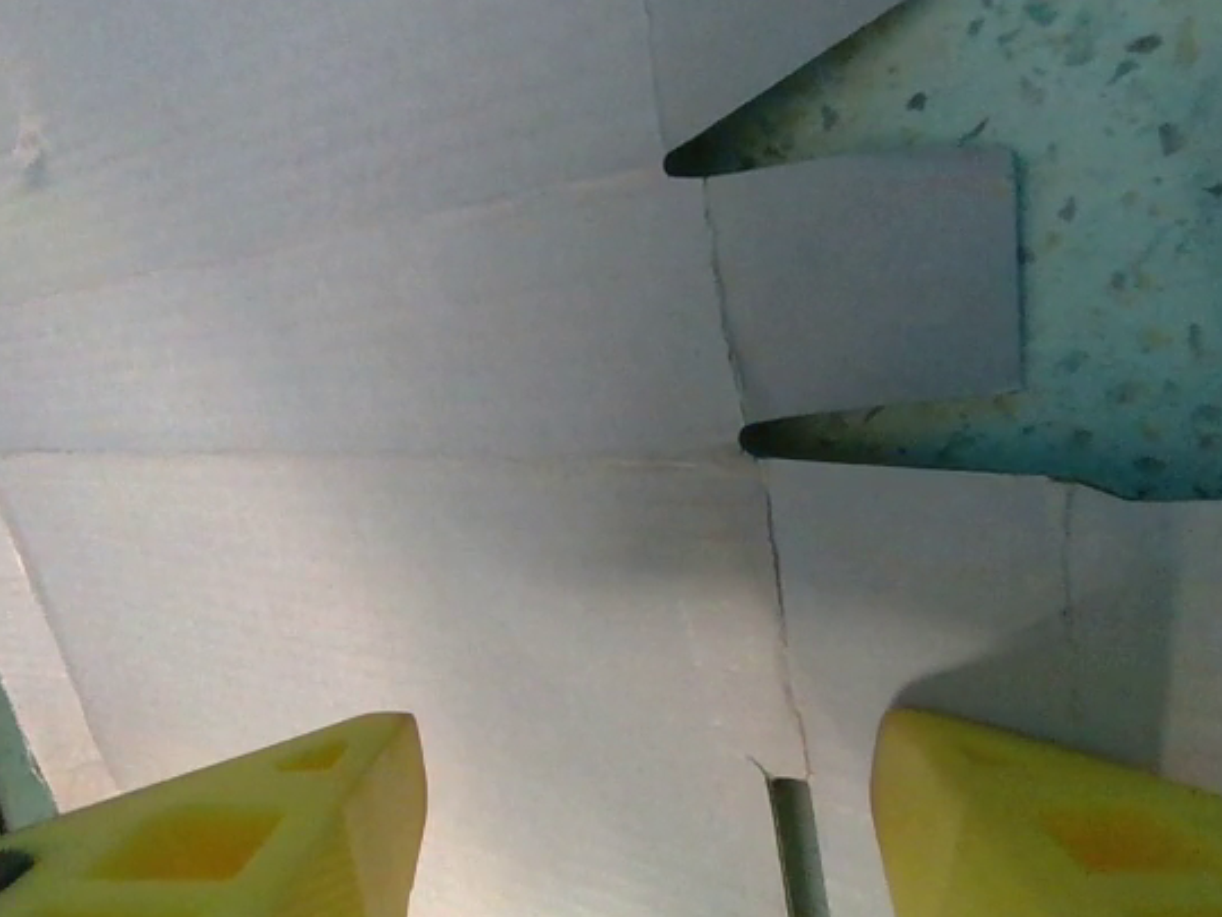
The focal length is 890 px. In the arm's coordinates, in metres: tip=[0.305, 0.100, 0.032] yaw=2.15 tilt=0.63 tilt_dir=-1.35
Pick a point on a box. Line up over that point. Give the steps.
Box: at (363, 329)
Where the gripper would land: (744, 670)
Error right in the image ~ -0.064 m
Error up in the image ~ 0.039 m
Image right, in the arm's axes = (cos(yaw), sin(yaw)) = (cos(2.15), sin(2.15)) = (-0.547, 0.837)
Image up, in the arm's axes = (-sin(yaw), cos(yaw)) = (-0.837, -0.547)
Move = error right * image right + error up * image up = -0.064 * (-0.547, 0.837) + 0.039 * (-0.837, -0.547) = (0.002, -0.075) m
New position = tip + move = (0.305, 0.100) + (0.002, -0.075) = (0.307, 0.025) m
Distance to move = sqrt(0.002**2 + (-0.075)**2) = 0.075 m
Lined up before the move (within 0.02 m)? 0.075 >= 0.02, so no
